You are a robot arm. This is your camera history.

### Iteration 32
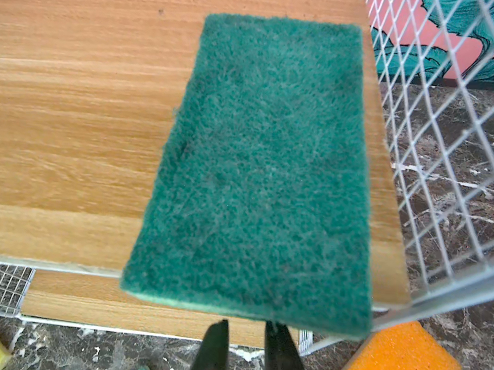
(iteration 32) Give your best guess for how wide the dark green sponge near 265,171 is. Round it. 7 centimeters.

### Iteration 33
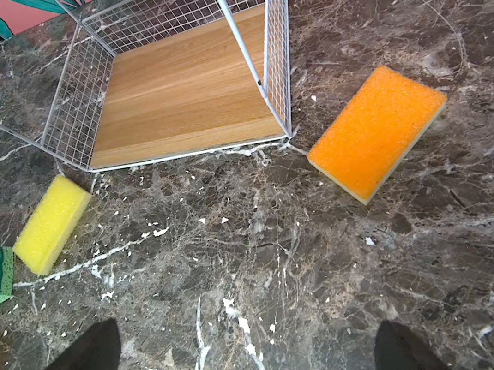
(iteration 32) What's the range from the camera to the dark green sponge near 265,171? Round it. 10 centimeters.
